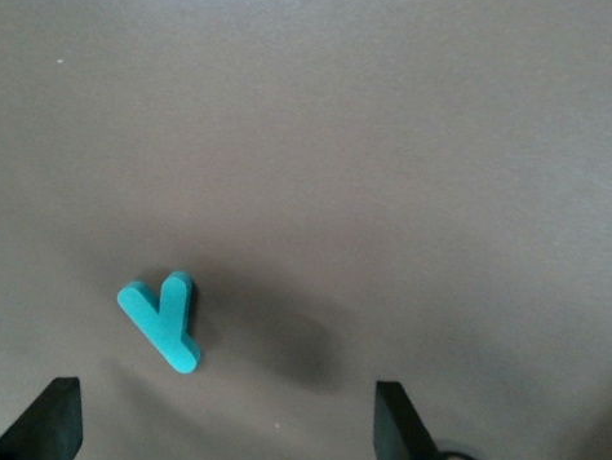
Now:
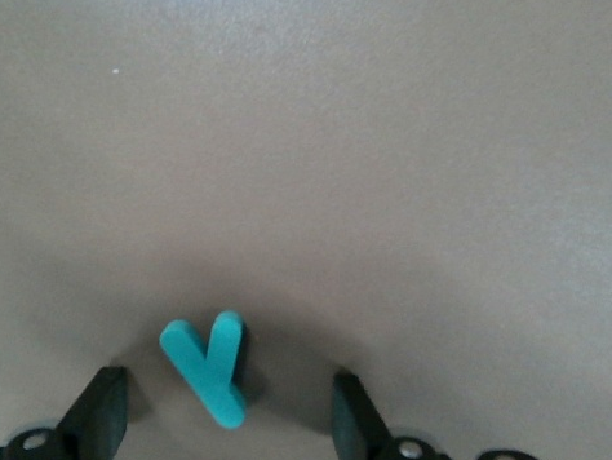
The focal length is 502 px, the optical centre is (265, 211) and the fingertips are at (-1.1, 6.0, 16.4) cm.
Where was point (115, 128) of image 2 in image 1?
[63, 113]
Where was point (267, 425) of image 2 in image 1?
[224, 369]
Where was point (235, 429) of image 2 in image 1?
[190, 373]
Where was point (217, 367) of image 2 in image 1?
[169, 321]
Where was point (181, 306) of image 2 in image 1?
[137, 265]
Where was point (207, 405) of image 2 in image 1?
[162, 352]
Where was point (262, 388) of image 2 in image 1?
[218, 337]
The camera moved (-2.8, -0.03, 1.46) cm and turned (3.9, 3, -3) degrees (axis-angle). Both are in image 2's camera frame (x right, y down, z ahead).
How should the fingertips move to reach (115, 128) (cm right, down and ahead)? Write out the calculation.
Same point in image 1: (63, 113)
Lens distortion: small
With the camera's turn undone = (63, 113) rotated by (-3.9, -3, 3) degrees = (39, 135)
Parallax in x = 39 - 115 = -76 px
Pixels from centre = 39 - 265 = -226 px
Depth = (focal length * move right - pixels from centre * move ahead) / parallax = (502 * (-2.8) - (-226) * 1.46) / (-76) = (-1405.6 - (-329.96)) / (-76) = -1075.64 / (-76) = 14.2 cm
Right of the camera = (x - centre x) * depth / focal length = (115 - 265) * 14.2 / 502 = -4.2 cm
Down from the camera = (y - centre y) * depth / focal length = (128 - 211) * 14.2 / 502 = -2.3 cm
From the fingertips = (right, down, depth) - fingertips = (-4.2, -2.3, 14.2) - (-1.1, 6.0, 16.4) = (-3.1, -8.3, -2.2) cm
Between the fingers? no
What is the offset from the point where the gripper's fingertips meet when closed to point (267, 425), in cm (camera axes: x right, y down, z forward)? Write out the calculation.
Same point in image 1: (224, 369)
Lens distortion: small
With the camera's turn undone = (224, 369) rotated by (-3.9, -3, 3) degrees = (187, 405)
Parallax in x = 187 - 267 = -80 px
Pixels from centre = 187 - 265 = -78 px
Depth = (focal length * move right - pixels from centre * move ahead) / parallax = (502 * (-2.8) - (-78) * 1.46) / (-80) = (-1405.6 - (-113.88)) / (-80) = -1291.72 / (-80) = 16.1 cm
Right of the camera = (x - centre x) * depth / focal length = (267 - 265) * 16.1 / 502 = 0.1 cm
Down from the camera = (y - centre y) * depth / focal length = (425 - 211) * 16.1 / 502 = 6.9 cm
From the fingertips = (right, down, depth) - fingertips = (0.1, 6.9, 16.1) - (-1.1, 6.0, 16.4) = (1.2, 0.9, -0.3) cm
Between the fingers? yes
